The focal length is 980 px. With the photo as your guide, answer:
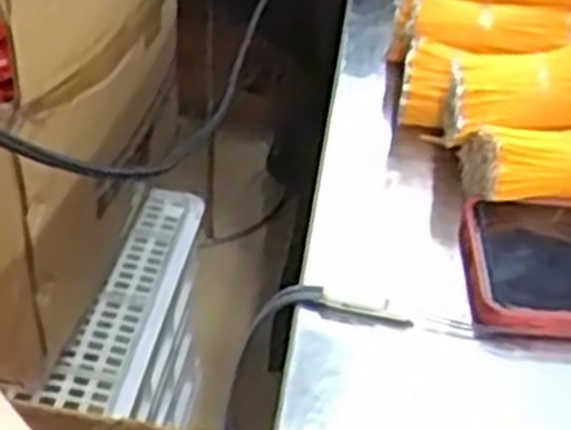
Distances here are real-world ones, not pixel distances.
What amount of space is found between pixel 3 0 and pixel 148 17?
24.8cm

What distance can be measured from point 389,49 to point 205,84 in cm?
97.2

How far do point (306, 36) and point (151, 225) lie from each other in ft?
1.276

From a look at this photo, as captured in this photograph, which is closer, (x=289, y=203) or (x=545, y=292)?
(x=545, y=292)

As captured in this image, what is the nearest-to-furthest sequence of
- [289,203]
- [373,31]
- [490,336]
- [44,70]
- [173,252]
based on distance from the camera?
[490,336]
[373,31]
[44,70]
[173,252]
[289,203]

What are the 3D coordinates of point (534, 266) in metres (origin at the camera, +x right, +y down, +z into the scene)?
(0.104, 0.022, 0.408)

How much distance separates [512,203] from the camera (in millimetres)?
439

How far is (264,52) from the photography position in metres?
1.511

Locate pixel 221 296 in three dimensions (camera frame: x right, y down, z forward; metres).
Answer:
(-0.102, 0.129, 1.556)

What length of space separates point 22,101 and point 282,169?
1.003m

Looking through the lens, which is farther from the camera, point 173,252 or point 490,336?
point 173,252

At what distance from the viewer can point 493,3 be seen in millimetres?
508

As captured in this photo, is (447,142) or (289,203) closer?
(447,142)

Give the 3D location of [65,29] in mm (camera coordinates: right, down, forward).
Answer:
(-170, -143, 762)

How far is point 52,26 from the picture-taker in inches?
29.23

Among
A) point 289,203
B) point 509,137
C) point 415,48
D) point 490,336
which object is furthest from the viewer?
point 289,203

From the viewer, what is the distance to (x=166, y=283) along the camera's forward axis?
1.076m

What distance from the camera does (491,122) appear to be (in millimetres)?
448

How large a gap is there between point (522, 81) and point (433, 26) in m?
0.071

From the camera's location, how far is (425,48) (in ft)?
1.630

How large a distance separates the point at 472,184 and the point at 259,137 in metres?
1.408

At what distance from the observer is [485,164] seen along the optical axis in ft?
1.450

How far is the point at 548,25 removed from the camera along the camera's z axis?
0.498 m
